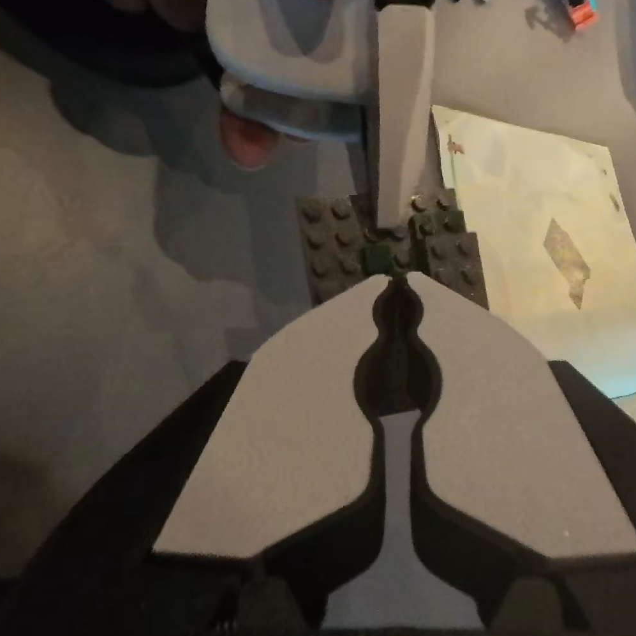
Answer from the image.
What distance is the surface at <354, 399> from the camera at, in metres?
0.09 m
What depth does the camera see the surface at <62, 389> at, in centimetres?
20 cm
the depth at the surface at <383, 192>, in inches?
5 in
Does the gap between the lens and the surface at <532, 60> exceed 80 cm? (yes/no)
no
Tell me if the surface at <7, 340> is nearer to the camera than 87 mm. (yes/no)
no
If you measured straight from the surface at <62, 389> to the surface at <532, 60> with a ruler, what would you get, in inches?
14 in
